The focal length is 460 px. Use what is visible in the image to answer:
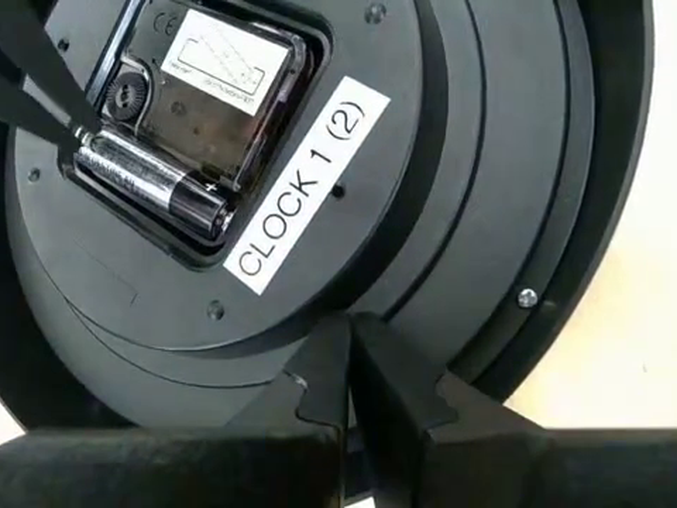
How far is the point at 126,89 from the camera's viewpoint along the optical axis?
11.7 centimetres

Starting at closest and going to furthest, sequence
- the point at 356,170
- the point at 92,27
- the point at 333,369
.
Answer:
the point at 333,369
the point at 356,170
the point at 92,27

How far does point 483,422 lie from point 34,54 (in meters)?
0.121

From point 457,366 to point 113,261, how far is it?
92mm

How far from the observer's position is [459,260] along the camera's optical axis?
0.341 ft

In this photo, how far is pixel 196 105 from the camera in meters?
0.110

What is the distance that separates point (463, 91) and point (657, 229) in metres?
0.061

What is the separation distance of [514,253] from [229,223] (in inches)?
2.55

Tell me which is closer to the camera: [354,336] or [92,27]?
[354,336]

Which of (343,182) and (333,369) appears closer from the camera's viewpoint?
(333,369)

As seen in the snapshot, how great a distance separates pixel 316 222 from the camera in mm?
102

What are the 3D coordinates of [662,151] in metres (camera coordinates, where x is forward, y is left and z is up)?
(0.120, -0.081, 0.026)

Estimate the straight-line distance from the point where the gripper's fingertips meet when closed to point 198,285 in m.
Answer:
0.039

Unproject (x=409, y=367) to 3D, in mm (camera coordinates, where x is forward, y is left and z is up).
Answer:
(76, -11, -19)

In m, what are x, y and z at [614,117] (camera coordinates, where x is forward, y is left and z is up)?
(0.096, -0.056, 0.028)

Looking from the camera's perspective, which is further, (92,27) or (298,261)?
(92,27)

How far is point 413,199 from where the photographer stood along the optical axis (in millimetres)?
102

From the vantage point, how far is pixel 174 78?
0.112 meters

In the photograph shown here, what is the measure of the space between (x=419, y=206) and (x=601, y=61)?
0.157ft

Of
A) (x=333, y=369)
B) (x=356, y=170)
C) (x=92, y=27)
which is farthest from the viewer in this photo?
(x=92, y=27)

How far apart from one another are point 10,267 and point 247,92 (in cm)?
11.3

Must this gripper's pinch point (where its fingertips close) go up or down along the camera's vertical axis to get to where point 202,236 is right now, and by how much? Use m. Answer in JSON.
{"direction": "up", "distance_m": 0.023}

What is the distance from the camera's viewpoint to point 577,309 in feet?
0.406

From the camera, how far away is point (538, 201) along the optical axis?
0.101 meters

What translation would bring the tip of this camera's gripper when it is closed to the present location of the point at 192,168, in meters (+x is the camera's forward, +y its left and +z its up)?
(0.000, 0.038, 0.039)

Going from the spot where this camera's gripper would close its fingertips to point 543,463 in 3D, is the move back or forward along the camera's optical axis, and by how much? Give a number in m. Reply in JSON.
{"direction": "back", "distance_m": 0.074}

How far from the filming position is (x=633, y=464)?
3.6cm
